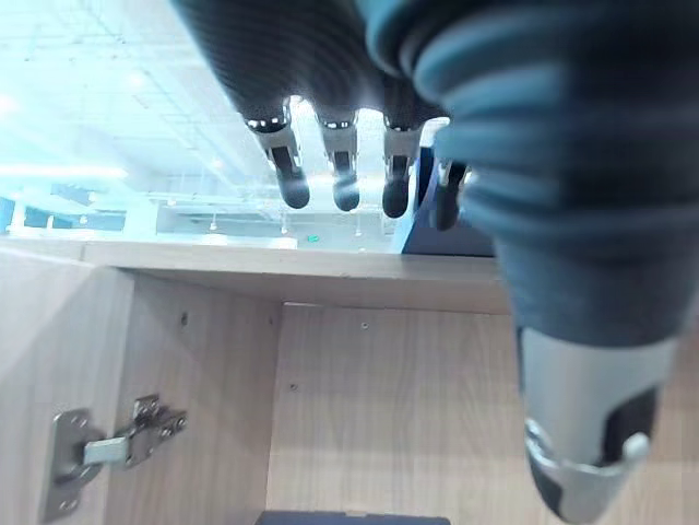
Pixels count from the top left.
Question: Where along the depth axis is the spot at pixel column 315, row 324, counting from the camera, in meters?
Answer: Approximately 0.488 meters

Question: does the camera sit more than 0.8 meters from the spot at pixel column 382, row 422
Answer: No

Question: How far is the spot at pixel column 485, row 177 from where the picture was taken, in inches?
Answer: Approximately 2.4 inches

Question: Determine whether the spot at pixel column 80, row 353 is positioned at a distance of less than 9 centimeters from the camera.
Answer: No

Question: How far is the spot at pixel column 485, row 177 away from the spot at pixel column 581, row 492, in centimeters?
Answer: Approximately 7.0 centimeters

